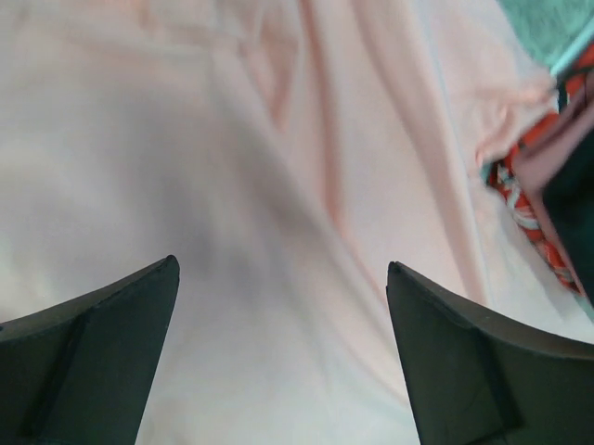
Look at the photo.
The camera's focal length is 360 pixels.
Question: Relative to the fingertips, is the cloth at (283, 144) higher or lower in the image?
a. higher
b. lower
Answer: a.

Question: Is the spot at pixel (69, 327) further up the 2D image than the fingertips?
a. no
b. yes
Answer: a.

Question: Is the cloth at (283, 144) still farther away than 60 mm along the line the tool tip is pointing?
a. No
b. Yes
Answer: b.

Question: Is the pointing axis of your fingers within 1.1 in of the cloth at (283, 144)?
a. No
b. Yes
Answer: b.

